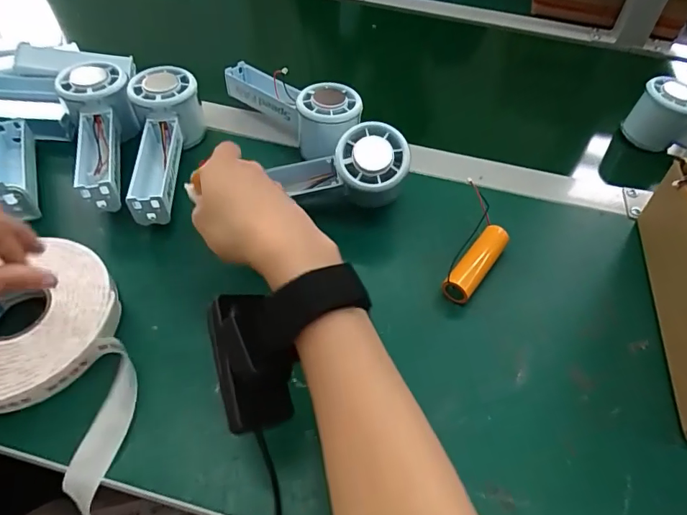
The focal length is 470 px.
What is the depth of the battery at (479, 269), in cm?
36.7
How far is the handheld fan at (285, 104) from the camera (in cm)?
45.7
